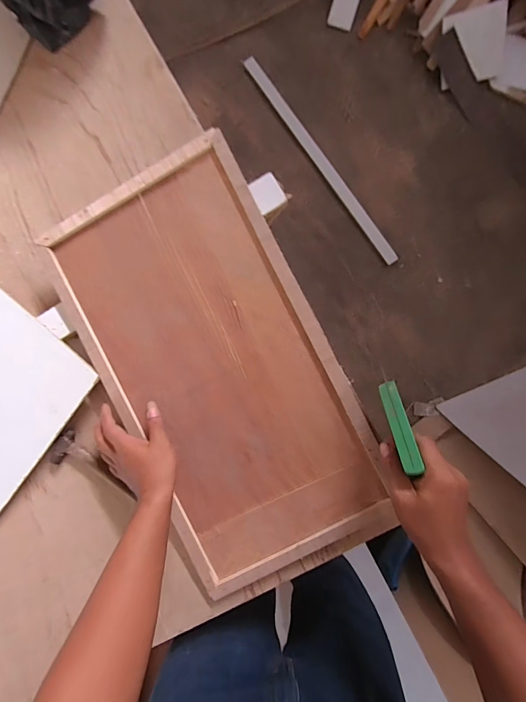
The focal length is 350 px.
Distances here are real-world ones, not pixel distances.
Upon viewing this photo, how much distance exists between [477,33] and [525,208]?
59.0 centimetres

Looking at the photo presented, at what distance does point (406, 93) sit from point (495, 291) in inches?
30.48

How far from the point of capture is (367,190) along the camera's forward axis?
1.24 m

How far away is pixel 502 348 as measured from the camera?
1181 millimetres

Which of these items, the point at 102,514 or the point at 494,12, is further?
the point at 494,12

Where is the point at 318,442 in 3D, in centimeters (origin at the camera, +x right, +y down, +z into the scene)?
(8.6, 14.0, 53.3)

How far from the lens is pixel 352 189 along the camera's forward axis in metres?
1.25

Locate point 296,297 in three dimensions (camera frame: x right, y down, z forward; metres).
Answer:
(0.051, -0.080, 0.517)

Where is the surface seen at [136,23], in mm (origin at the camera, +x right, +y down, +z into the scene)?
(-218, -564, 598)

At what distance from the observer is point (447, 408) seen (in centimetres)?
116.5

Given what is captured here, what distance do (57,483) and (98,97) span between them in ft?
2.19

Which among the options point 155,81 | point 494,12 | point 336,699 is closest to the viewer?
point 336,699

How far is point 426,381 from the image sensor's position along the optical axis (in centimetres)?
121.3

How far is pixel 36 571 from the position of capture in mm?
593

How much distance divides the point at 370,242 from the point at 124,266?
951 millimetres

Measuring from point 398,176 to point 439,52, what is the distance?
1.363 ft

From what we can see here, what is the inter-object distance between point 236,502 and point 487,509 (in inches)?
29.98

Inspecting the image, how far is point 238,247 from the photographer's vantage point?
52.8 centimetres

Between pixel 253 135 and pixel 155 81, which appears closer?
pixel 155 81

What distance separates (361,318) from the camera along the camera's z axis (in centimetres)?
125.3

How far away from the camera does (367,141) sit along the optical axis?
4.098 feet

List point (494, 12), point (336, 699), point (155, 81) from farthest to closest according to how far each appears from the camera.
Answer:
1. point (494, 12)
2. point (155, 81)
3. point (336, 699)

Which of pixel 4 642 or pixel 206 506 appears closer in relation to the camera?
pixel 206 506
